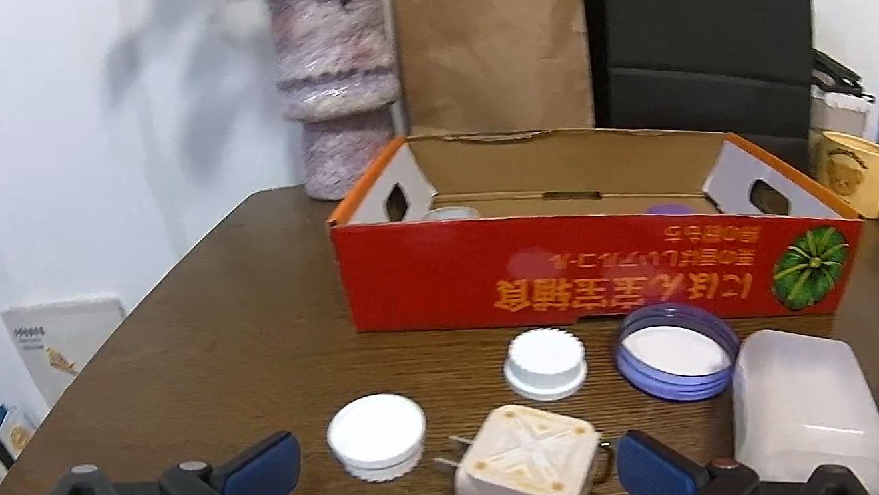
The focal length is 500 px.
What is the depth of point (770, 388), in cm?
17.1
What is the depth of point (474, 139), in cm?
44.6
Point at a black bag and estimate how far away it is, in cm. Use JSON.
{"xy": [703, 13], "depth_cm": 39.8}
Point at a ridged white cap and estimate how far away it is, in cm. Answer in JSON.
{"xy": [546, 363], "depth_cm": 23.6}
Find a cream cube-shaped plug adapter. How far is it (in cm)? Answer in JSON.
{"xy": [526, 485], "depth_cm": 15.5}
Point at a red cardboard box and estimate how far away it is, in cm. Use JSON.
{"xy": [597, 273], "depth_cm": 26.4}
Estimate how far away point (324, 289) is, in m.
0.350
